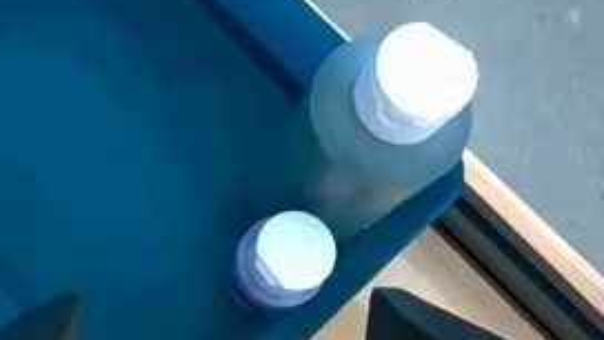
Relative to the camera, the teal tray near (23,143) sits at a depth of 33.5 cm.
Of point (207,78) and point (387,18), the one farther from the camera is point (387,18).
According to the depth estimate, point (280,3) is 32.4 cm from the camera.
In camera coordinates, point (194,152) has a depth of 35.0 cm.
